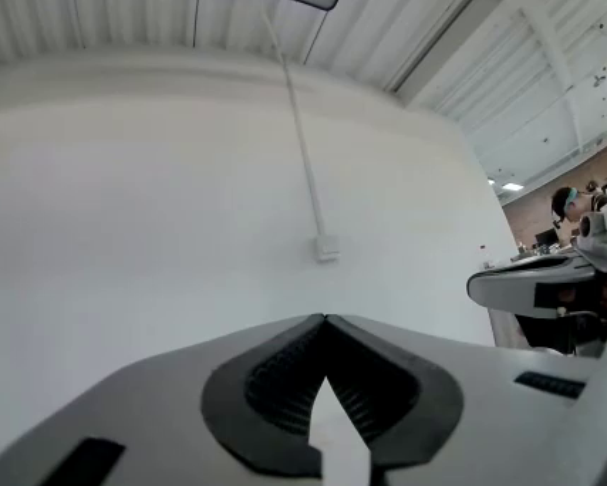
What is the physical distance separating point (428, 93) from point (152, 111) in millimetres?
1903

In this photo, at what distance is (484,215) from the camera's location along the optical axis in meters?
1.32

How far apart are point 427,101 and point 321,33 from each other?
1232 mm

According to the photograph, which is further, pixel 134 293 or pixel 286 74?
pixel 286 74

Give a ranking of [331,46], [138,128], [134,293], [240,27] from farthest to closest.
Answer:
[331,46], [240,27], [138,128], [134,293]

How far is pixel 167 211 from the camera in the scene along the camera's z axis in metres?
0.65

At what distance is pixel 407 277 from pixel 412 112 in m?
1.46

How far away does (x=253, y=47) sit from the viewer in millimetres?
1016

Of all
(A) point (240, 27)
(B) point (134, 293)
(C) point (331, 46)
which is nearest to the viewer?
(B) point (134, 293)

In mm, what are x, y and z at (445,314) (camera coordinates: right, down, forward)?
(660, 363, 888)

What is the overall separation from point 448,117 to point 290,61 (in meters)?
1.80

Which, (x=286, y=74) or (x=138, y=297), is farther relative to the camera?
(x=286, y=74)

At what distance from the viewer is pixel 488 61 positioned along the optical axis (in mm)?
1054

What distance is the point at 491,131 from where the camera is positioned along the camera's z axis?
6.398 ft

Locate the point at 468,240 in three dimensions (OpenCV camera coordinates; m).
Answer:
(1.029, 0.017, 1.132)

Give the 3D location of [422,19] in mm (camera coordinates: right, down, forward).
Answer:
(783, -1497, 840)

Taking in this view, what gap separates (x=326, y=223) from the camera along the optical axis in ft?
2.70

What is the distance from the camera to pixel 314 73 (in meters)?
1.16

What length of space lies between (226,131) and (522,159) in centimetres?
480.9

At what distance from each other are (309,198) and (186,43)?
1.23 m

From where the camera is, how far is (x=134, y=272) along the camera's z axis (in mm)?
568

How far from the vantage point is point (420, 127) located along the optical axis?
4.600 feet

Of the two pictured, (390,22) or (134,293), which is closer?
(134,293)
